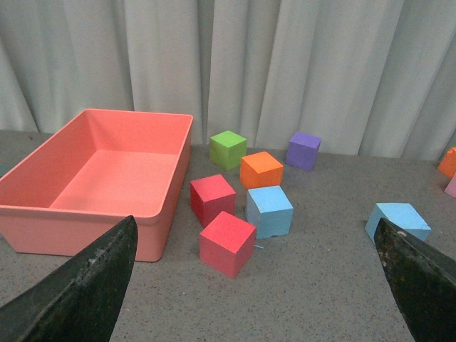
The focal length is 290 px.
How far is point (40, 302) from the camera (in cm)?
6.1
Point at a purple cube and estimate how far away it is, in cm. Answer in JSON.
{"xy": [304, 145], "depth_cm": 63.0}
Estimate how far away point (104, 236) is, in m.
0.086
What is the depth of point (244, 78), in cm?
64.8
